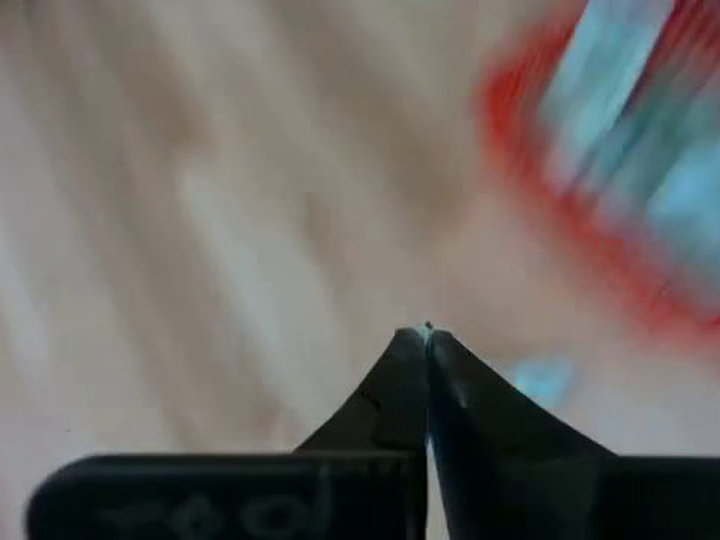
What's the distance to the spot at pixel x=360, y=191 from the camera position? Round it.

Around 23 cm

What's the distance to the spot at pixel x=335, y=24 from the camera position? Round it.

Around 26 cm

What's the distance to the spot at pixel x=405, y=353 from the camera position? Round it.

Around 10 cm

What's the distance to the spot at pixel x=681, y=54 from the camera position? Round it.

Around 20 cm

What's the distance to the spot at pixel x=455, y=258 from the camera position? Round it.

Around 22 cm

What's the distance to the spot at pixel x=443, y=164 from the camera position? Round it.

Around 23 cm

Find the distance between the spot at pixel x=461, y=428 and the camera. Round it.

Around 7 cm

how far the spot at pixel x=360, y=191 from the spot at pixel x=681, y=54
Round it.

Around 15 cm

